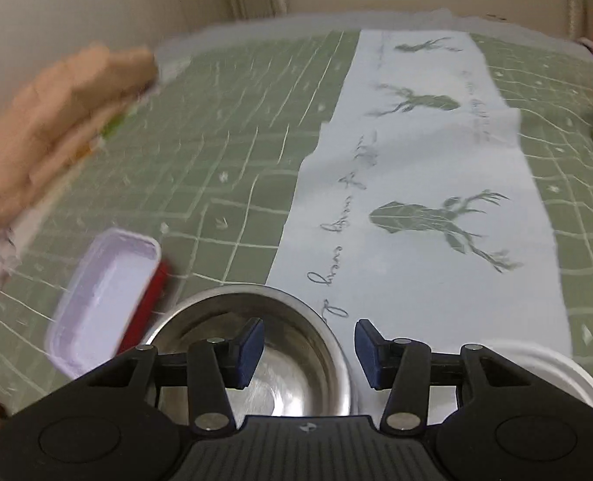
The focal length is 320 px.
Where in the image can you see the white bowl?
(566, 373)

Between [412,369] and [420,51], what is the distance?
0.742 metres

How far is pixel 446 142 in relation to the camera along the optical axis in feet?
1.234

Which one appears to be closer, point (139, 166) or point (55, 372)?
point (55, 372)

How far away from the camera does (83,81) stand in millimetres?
598

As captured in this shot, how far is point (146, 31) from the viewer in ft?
4.091

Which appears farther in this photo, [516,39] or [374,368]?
[516,39]

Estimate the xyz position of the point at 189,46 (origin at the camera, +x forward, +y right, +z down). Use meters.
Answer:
(1.036, -0.411, -0.739)

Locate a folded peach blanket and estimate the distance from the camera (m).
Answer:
(42,130), 0.549 m

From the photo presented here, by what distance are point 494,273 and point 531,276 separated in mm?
42

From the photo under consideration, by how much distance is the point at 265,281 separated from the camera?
0.319 metres

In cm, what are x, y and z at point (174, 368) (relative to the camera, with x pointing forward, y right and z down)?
(8.5, -3.6, 3.7)

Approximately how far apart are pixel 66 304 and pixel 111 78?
63.9 cm

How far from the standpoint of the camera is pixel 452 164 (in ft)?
1.201

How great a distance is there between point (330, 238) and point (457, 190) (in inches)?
6.29

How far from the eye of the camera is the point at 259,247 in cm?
34.7

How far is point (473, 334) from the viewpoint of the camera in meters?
0.237

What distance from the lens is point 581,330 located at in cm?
20.5

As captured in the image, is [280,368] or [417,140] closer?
[280,368]
